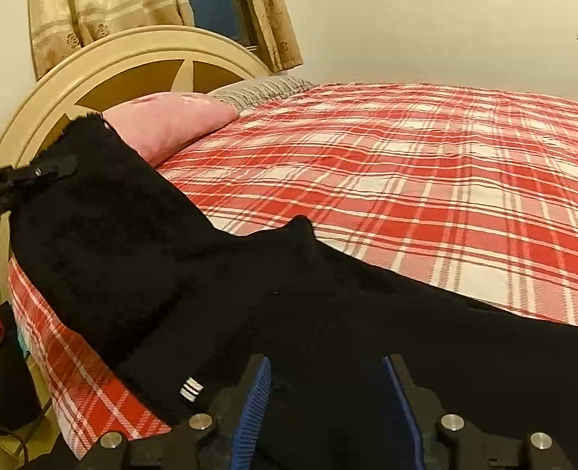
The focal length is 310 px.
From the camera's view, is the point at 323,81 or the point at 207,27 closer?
the point at 207,27

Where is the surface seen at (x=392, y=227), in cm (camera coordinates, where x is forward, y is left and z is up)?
(32.8, -11.3, 1.0)

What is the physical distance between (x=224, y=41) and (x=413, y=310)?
1714 mm

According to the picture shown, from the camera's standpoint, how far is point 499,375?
139 millimetres

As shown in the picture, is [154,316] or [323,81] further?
[323,81]

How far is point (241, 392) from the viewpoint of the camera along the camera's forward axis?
0.087 m

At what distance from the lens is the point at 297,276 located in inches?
10.67

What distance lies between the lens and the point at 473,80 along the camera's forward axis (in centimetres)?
166.9

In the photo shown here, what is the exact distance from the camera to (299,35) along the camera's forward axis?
6.748 feet

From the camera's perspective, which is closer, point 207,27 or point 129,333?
point 129,333

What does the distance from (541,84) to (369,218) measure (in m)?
2.150

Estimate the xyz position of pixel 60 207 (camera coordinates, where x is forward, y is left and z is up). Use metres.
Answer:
(0.237, 0.219, 0.035)

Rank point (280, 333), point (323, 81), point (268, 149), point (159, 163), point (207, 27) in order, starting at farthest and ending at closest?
point (323, 81) → point (207, 27) → point (159, 163) → point (268, 149) → point (280, 333)

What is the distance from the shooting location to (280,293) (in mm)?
254

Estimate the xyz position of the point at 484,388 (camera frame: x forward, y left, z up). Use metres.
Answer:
(0.136, -0.112, -0.085)

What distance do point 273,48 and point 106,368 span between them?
1929mm

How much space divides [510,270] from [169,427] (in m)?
0.318

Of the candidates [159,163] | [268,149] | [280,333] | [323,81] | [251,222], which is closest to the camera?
[280,333]

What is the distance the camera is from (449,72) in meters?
1.729

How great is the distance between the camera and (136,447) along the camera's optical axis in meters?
0.063

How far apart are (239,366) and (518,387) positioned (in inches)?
7.30

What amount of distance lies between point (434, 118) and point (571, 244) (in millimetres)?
532

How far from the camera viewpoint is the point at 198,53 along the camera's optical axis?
1.318m
